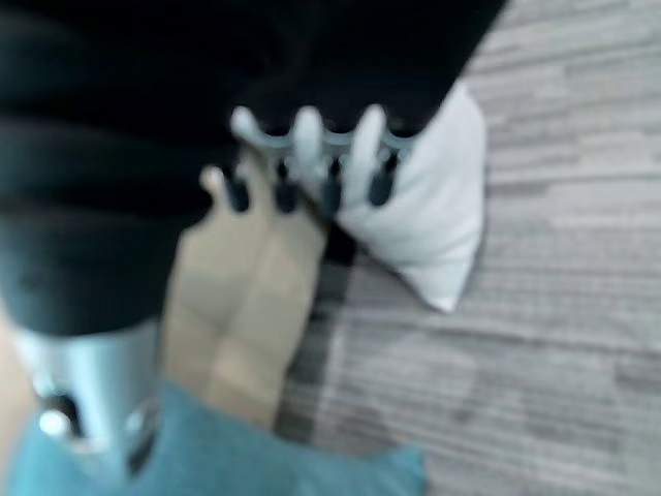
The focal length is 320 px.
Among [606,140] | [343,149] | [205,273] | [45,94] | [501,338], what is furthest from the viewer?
[606,140]

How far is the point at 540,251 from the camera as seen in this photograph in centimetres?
45.9

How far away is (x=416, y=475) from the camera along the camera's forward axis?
1.187ft

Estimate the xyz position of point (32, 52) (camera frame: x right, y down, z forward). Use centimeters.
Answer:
(-3.7, -2.7, 4.2)

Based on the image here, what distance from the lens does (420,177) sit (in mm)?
362

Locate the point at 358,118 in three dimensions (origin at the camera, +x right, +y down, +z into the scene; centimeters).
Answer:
(1.2, -3.9, 8.8)

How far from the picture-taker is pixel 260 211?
1.228ft

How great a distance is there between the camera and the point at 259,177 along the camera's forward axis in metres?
0.380

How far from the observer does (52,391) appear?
0.086 meters

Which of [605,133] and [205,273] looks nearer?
[205,273]

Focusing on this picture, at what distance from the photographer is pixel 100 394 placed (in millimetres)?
91

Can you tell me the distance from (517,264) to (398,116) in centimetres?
46.1

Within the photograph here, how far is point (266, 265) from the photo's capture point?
1.250 feet

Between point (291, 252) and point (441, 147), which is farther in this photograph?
point (291, 252)

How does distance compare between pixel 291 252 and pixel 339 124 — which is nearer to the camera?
pixel 339 124

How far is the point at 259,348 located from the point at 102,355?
29.9 cm

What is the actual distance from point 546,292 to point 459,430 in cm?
21.1

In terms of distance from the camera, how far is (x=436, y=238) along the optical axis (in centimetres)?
40.5

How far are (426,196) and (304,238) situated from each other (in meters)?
0.168

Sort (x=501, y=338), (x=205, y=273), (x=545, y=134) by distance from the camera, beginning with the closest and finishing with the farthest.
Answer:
(x=205, y=273), (x=501, y=338), (x=545, y=134)

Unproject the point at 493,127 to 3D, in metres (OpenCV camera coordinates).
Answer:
(0.337, -0.257, 0.619)

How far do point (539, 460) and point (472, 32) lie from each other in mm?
430

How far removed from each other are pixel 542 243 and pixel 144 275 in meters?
0.533
